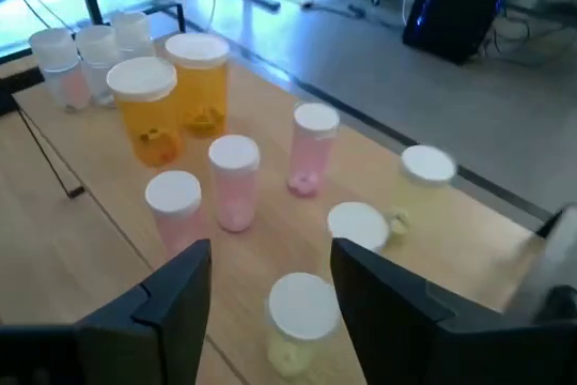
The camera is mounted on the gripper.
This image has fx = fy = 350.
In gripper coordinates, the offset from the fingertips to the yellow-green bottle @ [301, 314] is 1 cm to the right, 3 cm down and 1 cm forward.
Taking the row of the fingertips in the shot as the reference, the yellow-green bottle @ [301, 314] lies below it.
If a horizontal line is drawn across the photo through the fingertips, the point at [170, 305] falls below it.
